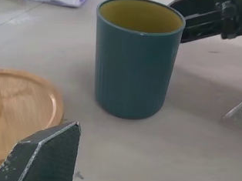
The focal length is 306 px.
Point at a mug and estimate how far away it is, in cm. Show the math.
Location: (136, 58)
Endpoints: (96, 57), (175, 60)
Apparent size = sqrt((175 - 96)^2 + (60 - 57)^2) = 79 px
Actual size ≈ 6.9 cm
Depth = focal length * actual size / apparent size = 306 * 6.9 / 79 = 26.7 cm
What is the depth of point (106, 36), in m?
0.245
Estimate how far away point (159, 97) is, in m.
0.289
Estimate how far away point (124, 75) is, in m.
0.260
